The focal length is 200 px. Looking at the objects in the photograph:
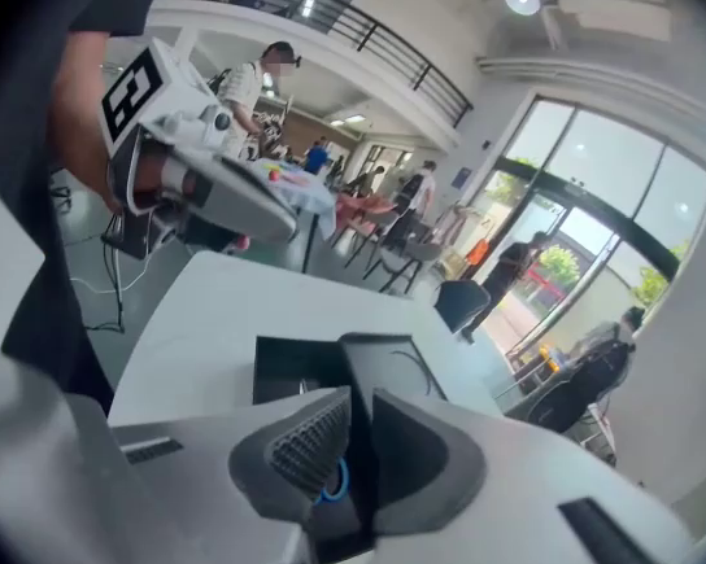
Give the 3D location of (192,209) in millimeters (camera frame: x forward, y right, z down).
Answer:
(114, -113, -52)

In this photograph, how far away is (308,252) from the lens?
1629 millimetres

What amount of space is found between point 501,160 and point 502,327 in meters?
3.154

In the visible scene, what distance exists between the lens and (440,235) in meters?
3.709

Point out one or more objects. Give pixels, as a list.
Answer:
- blue handle ring [332,480]

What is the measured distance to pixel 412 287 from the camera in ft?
6.296

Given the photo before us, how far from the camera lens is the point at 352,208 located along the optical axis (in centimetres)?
248.7

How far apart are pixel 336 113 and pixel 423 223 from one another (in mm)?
3938

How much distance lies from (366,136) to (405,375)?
657.2 centimetres

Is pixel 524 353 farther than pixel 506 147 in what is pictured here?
No

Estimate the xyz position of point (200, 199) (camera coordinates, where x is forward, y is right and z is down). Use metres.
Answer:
(0.111, -0.105, -0.057)

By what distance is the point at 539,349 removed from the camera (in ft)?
6.958

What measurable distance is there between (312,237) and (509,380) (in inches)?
121.19

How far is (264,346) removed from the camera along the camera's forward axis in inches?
9.48

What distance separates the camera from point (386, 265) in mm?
1824

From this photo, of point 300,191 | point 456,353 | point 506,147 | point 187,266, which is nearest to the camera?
point 187,266

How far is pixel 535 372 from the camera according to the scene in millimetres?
1441

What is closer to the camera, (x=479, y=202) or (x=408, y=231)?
(x=479, y=202)
